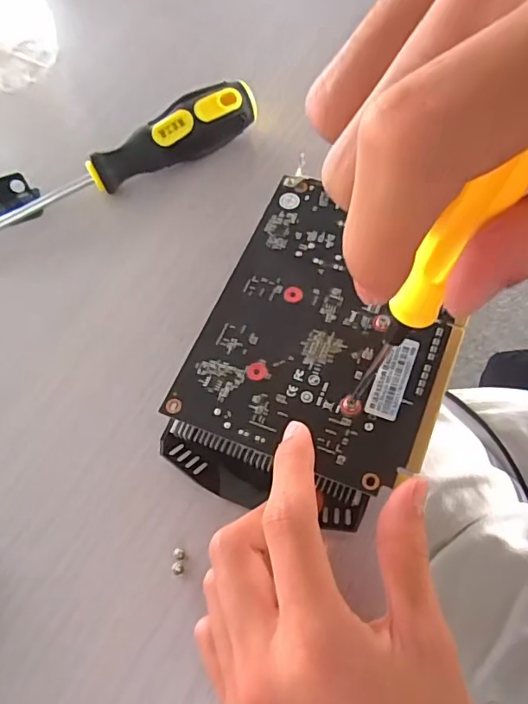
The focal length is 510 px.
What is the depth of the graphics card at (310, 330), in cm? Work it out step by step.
Edge pixels: (343, 214), (199, 486)
Physical size ≈ 14.7 cm
Size in the image = √((343 - 199)² + (486 - 214)²) = 308 px
Depth = focal length × physical size / size in the image = 510 × 14.7 / 308 = 24.3 cm
